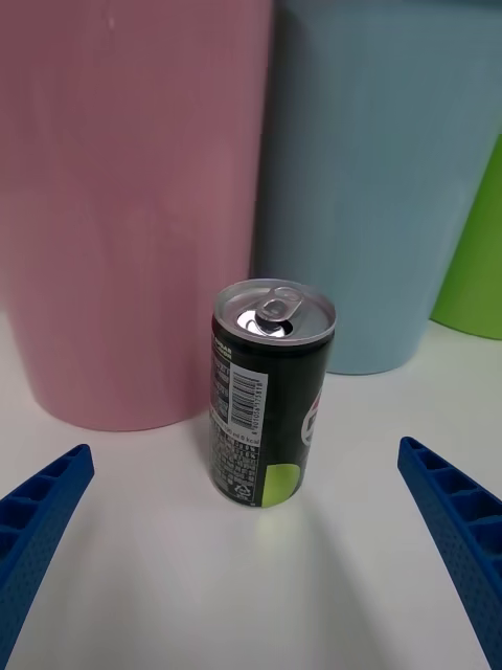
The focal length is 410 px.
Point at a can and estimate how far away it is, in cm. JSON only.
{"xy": [272, 389], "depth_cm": 16.4}
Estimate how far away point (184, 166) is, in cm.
17.6
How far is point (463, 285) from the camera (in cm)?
34.7
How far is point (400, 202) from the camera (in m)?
0.23
